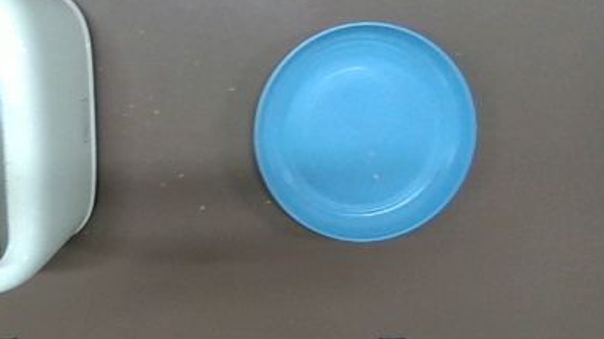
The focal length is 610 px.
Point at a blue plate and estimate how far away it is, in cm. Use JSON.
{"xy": [364, 119], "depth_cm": 55.8}
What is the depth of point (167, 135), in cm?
56.5
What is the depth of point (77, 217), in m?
0.511
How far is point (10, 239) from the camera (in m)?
0.409
